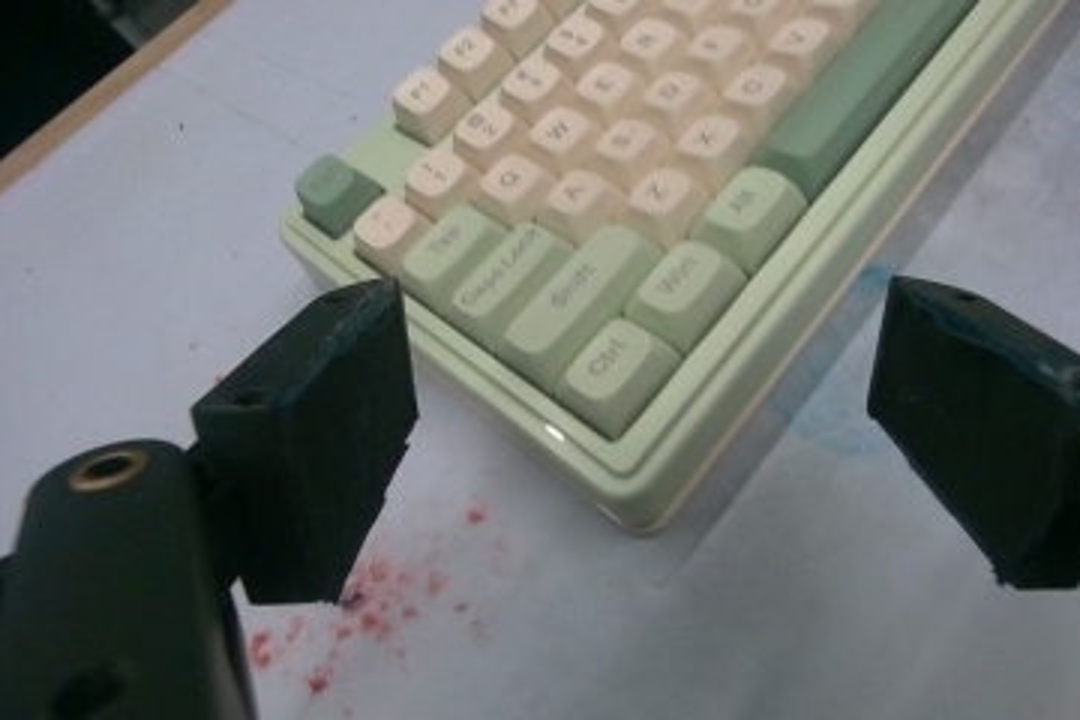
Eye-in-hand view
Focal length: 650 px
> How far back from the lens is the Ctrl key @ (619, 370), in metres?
0.130m
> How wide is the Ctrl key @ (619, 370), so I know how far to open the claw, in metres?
0.021m
